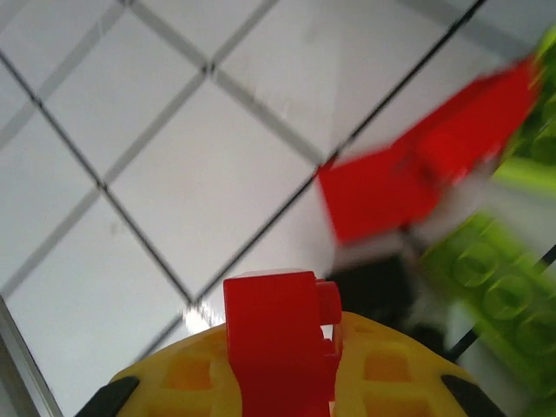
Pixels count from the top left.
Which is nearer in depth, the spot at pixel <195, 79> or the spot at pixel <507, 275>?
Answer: spot at pixel <507, 275>
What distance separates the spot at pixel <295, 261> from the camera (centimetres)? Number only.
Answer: 17.1
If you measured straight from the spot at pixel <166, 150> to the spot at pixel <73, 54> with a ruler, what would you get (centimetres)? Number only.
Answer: 12.2
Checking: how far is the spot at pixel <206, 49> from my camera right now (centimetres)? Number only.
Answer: 21.6
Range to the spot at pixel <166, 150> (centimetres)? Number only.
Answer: 20.8
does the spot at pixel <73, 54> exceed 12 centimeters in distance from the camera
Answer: yes
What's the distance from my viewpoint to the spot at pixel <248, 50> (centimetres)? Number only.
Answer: 20.6
